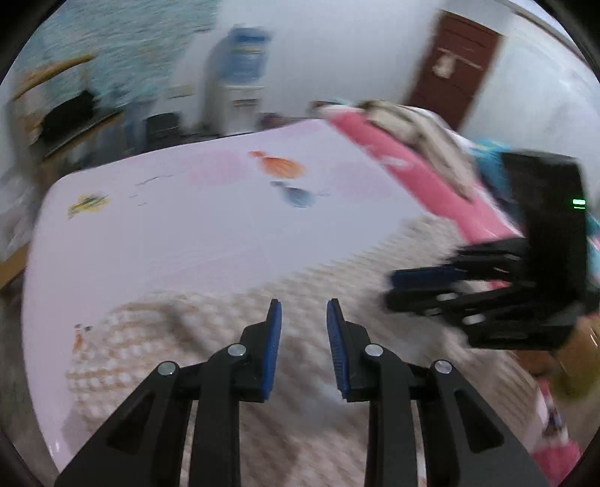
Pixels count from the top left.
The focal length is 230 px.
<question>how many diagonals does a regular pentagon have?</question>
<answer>A regular pentagon has five diagonals.</answer>
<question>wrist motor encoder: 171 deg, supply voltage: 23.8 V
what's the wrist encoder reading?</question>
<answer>The wrist encoder reads 171 deg.</answer>
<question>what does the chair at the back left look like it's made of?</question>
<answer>Its frame looks like wood.</answer>
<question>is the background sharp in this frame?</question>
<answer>No, the background is quite blurry.</answer>
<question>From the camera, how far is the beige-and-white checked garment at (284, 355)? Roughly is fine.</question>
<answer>0.14 m.</answer>
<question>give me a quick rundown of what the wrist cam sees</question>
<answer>A checked beige-and-white cloth lies crumpled on a pale pink surface with small colorful prints, with the gripper's two fingers in front of it. Another black gripper-like device reaches in from the right. Behind are a chair, a water dispenser, a pile of fabric and a brown door.</answer>
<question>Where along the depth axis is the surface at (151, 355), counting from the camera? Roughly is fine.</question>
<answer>Close to 0.11 m.</answer>
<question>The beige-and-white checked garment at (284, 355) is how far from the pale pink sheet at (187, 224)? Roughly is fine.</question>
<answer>Roughly 0.17 m.</answer>
